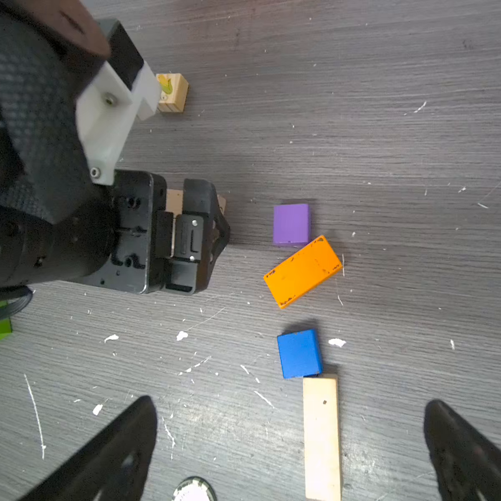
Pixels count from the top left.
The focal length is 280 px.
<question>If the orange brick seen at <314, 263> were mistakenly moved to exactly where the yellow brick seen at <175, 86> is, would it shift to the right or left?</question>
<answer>left</answer>
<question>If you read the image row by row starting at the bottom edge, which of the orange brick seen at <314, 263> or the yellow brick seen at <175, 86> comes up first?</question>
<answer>the orange brick</answer>
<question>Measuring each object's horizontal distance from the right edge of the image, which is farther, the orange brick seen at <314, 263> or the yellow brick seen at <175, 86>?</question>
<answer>the yellow brick</answer>
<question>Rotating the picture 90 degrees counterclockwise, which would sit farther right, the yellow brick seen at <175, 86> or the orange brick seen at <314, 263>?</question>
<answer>the orange brick</answer>
